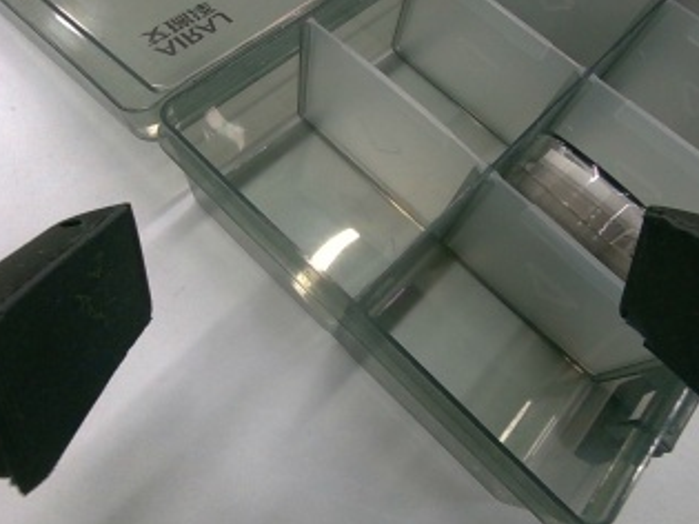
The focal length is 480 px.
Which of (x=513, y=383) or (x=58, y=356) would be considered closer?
(x=58, y=356)

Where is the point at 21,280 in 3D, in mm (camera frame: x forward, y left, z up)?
(62, 42, -2)

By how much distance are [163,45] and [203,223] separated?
5.5cm

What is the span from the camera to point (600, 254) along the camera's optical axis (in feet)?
0.382

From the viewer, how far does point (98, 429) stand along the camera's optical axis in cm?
12.3

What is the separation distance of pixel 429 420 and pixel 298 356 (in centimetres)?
4.0

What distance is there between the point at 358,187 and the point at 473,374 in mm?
69

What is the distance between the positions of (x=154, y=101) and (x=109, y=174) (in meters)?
0.031

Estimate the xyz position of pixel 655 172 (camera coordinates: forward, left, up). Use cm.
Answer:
(13.8, -8.9, 2.6)

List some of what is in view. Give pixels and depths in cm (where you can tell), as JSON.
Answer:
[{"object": "shiny clear roll", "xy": [586, 200]}, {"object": "box", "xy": [327, 218], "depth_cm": 15.3}]

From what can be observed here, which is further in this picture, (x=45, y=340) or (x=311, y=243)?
(x=311, y=243)

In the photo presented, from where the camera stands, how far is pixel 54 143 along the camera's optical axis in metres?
0.153

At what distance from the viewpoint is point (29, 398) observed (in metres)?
0.061

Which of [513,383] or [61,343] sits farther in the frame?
[513,383]

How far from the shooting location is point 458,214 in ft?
0.429

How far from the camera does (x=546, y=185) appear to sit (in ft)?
0.390

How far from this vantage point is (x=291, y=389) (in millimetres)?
133

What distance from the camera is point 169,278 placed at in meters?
0.141
